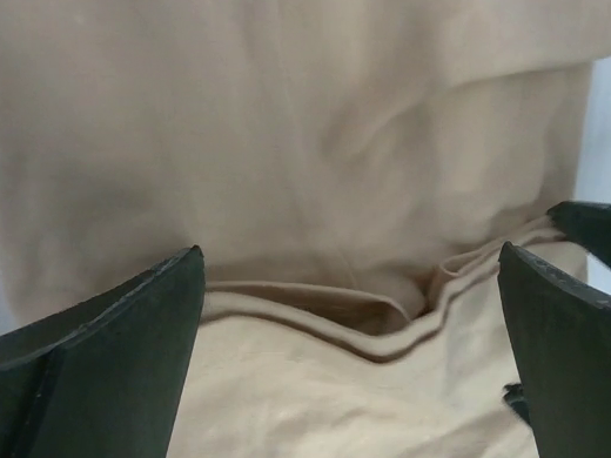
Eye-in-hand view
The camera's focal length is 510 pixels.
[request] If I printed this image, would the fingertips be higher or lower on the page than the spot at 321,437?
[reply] In the image, the fingertips appear higher than the spot at 321,437.
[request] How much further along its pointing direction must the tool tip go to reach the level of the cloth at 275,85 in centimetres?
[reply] Around 4.9 centimeters forward.
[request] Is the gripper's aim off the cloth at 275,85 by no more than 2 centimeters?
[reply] no
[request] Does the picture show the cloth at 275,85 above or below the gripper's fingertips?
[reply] In the picture, the cloth at 275,85 is above the gripper's fingertips.
